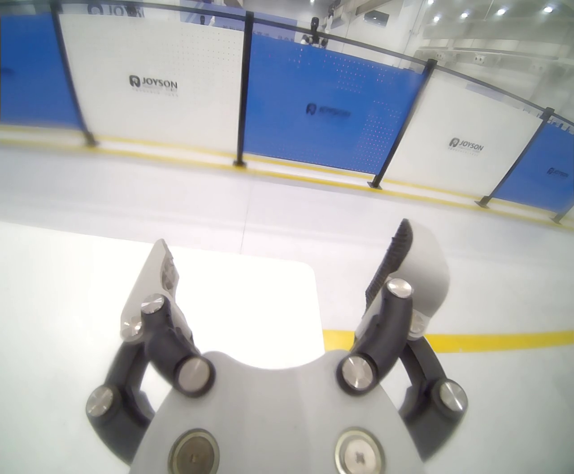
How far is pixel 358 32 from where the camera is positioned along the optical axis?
1.59 metres

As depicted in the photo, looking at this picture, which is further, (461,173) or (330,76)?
(461,173)

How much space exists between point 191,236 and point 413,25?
230.5 cm

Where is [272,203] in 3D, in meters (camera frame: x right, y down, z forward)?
(-0.074, -0.200, 1.725)

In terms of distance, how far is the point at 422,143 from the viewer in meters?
2.06

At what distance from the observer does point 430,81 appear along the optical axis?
1.72 meters

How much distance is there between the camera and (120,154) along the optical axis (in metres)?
1.88

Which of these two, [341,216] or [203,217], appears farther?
[341,216]

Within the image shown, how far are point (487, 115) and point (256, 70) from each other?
84.62 inches

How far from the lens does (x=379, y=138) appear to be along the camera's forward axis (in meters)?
2.02

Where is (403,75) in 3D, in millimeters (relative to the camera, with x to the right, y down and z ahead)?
(1003, -1262, 1697)

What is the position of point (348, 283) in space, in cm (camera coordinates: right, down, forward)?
(39.3, 32.3, 126.8)

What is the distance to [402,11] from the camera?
4.944 ft

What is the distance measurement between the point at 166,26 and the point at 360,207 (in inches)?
81.15

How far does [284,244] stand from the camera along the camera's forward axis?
141.8cm

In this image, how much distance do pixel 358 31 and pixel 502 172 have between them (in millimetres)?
2170

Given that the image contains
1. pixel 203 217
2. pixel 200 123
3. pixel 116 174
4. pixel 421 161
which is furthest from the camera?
pixel 421 161

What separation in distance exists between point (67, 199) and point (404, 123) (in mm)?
2767

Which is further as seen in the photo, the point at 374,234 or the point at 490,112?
the point at 490,112

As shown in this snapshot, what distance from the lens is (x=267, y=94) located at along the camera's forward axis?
1779 mm

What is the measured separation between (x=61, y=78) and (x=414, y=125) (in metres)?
3.15

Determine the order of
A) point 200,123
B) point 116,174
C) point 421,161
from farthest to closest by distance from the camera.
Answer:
point 421,161, point 200,123, point 116,174

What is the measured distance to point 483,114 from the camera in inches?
73.38
